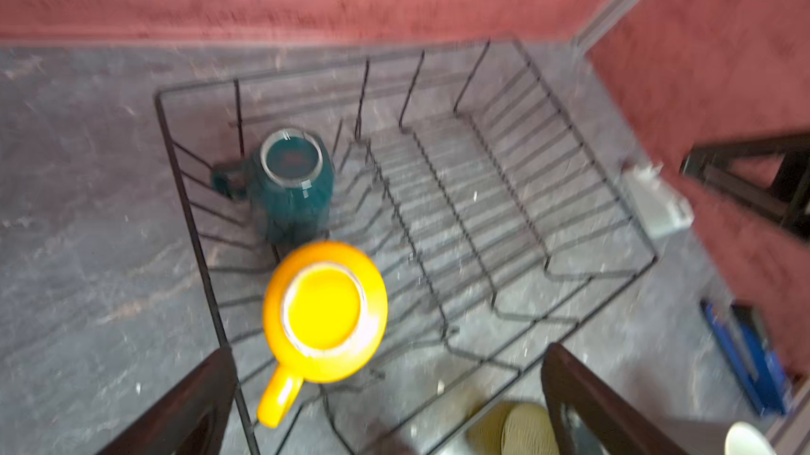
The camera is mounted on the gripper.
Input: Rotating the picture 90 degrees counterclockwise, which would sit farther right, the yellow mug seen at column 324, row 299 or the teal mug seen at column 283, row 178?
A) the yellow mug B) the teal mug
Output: A
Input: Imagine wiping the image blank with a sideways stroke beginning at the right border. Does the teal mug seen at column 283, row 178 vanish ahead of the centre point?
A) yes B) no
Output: B
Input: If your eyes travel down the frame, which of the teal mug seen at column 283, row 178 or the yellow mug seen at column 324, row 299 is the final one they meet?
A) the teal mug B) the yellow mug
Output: B
